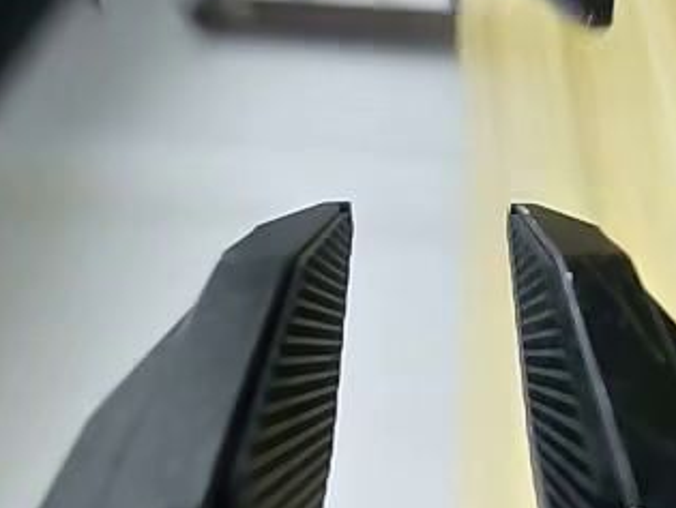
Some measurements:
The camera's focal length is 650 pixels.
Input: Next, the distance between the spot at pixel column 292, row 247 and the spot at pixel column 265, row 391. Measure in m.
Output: The distance separating the spot at pixel column 292, row 247 and the spot at pixel column 265, row 391 is roughly 0.020 m.
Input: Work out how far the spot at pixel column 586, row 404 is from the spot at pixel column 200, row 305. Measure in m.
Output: The distance of the spot at pixel column 586, row 404 from the spot at pixel column 200, row 305 is about 0.041 m.
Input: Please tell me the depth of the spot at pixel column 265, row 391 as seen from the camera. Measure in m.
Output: Relative to the camera, the spot at pixel column 265, row 391 sits at a depth of 0.063 m.
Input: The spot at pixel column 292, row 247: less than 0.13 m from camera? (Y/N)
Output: Y
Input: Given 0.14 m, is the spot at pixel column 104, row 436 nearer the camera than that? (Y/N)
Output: Y
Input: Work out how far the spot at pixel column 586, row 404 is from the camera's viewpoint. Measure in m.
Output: The depth of the spot at pixel column 586, row 404 is 0.059 m.
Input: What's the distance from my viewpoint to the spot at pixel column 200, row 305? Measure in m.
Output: The distance from the camera to the spot at pixel column 200, row 305 comes out to 0.073 m.
